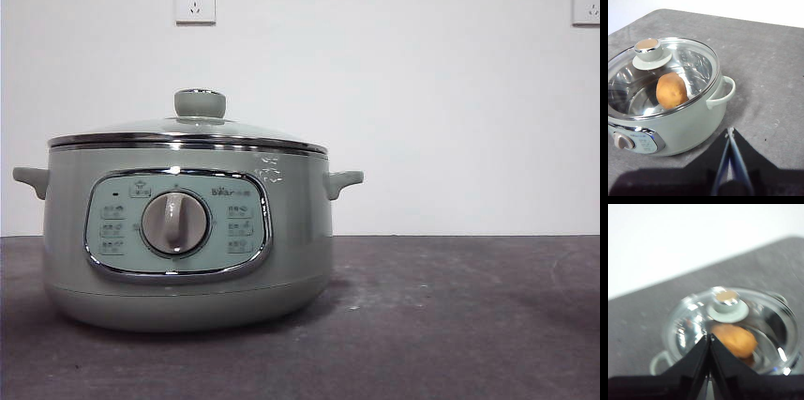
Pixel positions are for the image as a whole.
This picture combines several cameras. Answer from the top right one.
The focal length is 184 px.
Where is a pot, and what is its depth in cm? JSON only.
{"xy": [678, 123], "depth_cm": 30.3}
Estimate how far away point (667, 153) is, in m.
0.344
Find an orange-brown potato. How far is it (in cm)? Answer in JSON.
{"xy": [671, 90], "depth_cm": 36.9}
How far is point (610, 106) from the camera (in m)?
0.320
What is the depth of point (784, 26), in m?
0.733
